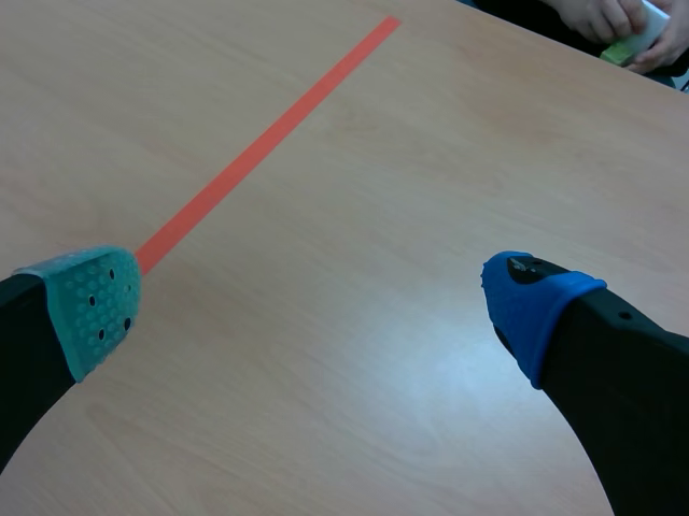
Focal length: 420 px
From the lens, the surface at (70, 127) is about 390 mm away.
In this image, the depth of the surface at (350, 162) is roughly 405 mm.
From the viewpoint of this photo, the surface at (532, 416) is 296 mm away.
Looking at the surface at (31, 309) and the surface at (654, 142), what sits nearer the lens is the surface at (31, 309).
The straight-line distance between the surface at (385, 229) and the surface at (532, 416) is 183 mm.
